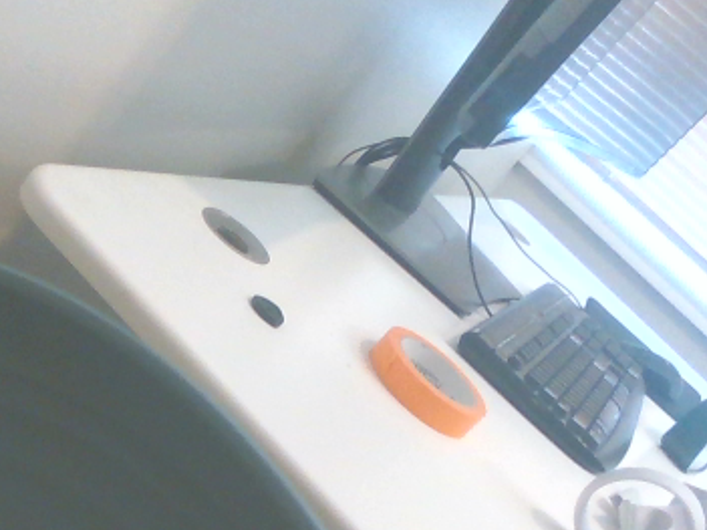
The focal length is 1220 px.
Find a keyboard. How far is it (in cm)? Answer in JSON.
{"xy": [567, 369], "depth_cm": 127.1}
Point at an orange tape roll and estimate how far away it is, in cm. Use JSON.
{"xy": [432, 377], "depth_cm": 102.3}
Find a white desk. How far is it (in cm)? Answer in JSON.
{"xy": [411, 448], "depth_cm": 90.3}
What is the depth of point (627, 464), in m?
1.274
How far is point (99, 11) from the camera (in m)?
0.927
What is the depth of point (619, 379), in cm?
140.0
